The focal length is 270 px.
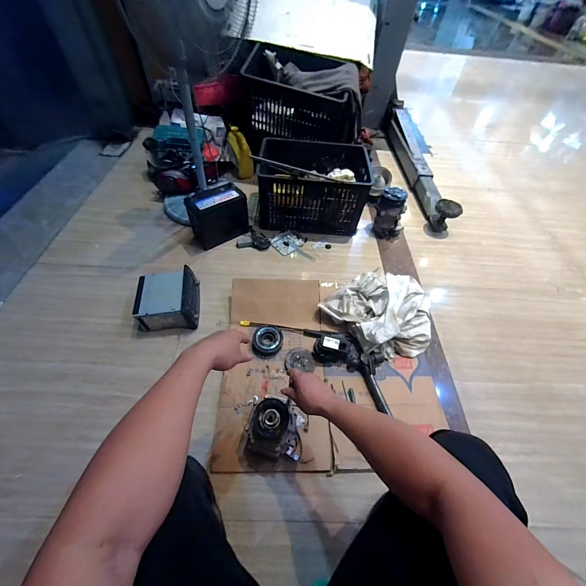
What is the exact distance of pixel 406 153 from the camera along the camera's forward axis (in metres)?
1.746

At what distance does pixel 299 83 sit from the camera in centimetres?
130.6

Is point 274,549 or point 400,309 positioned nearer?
point 274,549

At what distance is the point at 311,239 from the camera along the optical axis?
1.321 m

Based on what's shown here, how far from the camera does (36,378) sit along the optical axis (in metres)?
0.839

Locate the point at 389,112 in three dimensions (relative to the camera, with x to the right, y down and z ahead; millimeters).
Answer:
(722, -1355, 2045)

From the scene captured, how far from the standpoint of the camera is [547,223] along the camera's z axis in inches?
61.47

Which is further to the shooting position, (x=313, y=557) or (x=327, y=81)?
(x=327, y=81)

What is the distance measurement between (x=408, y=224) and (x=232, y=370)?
3.775 feet

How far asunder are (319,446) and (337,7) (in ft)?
7.615

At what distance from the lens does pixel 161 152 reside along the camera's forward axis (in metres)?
1.454

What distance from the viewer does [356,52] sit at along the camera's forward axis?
144.0cm

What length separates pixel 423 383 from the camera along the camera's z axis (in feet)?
2.979

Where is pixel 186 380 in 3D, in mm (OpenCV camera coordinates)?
(-144, 118, 368)

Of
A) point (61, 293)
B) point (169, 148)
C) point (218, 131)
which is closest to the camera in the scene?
point (61, 293)

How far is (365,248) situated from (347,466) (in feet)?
3.046

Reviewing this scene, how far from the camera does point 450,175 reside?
1.842 m

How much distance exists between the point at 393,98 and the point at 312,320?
191.8 centimetres

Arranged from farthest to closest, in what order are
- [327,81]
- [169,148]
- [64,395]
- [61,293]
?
[169,148]
[327,81]
[61,293]
[64,395]

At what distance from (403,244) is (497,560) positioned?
1262mm

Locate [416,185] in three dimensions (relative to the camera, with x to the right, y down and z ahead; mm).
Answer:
(724, -629, 1597)

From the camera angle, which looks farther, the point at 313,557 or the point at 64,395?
the point at 64,395

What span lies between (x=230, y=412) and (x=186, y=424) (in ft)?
1.698
